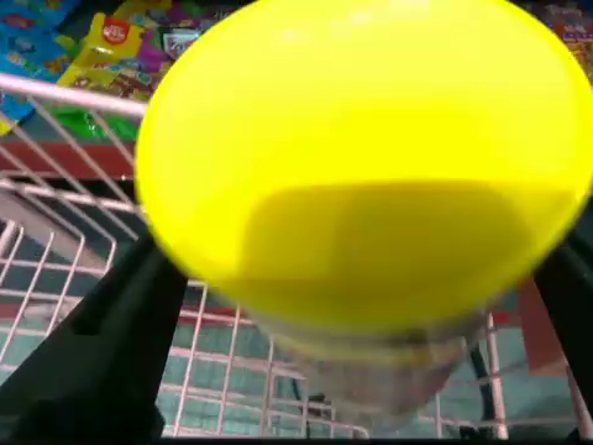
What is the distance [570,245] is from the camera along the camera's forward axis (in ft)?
0.315

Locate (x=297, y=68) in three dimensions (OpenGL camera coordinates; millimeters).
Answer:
(0, 26, -68)

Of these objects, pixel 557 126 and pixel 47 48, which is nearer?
pixel 557 126

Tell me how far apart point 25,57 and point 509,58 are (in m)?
0.575

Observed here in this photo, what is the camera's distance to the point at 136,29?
0.517m

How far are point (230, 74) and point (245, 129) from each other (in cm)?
1.1

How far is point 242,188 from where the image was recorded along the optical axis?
2.43 inches

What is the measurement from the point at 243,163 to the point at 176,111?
1.7 cm

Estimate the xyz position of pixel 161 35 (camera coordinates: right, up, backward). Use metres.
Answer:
(-0.165, 0.231, -0.514)

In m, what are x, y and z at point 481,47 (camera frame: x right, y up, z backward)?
(0.031, 0.029, -0.064)

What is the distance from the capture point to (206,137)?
0.217ft

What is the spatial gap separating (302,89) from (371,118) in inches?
0.50

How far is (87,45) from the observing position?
0.498 m

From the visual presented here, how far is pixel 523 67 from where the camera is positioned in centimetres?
6.2

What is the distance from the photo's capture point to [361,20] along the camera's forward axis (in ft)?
0.227

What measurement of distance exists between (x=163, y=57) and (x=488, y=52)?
0.500 metres

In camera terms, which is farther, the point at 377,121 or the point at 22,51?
the point at 22,51

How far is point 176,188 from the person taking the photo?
0.065m

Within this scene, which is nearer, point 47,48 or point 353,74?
point 353,74

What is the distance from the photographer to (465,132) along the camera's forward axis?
0.059 meters
